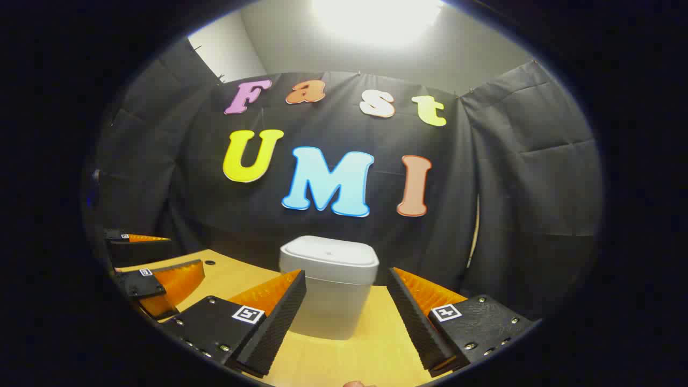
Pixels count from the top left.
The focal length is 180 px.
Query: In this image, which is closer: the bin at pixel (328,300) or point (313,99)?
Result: The bin at pixel (328,300).
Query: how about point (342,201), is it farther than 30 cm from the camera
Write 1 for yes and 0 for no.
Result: 1
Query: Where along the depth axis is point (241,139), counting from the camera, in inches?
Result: Approximately 27.4 in.
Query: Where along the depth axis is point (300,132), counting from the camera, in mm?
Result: Approximately 725 mm.
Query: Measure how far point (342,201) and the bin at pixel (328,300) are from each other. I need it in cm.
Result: Approximately 46.1 cm.
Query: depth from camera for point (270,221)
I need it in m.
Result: Approximately 0.689 m.
